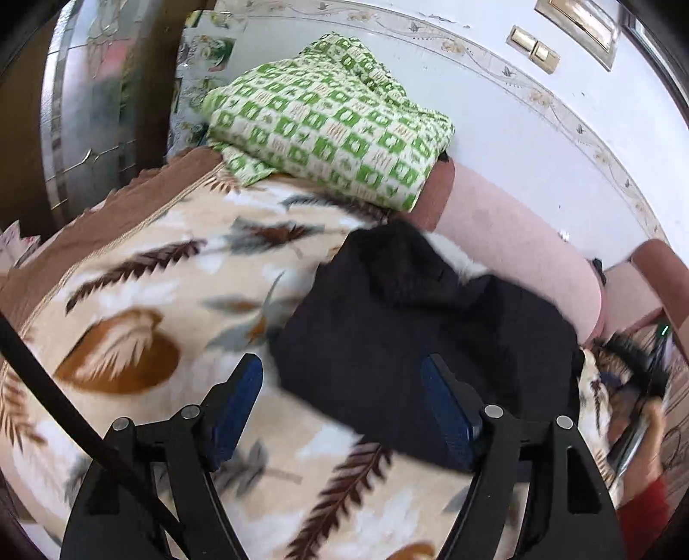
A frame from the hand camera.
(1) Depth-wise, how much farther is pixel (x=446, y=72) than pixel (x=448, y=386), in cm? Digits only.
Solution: 45.3
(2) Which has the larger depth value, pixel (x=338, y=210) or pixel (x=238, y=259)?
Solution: pixel (x=338, y=210)
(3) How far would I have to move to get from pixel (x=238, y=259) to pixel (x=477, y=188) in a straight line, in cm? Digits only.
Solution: 56.1
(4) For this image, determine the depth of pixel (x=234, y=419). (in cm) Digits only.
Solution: 7.7
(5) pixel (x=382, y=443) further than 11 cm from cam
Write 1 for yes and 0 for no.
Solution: 1
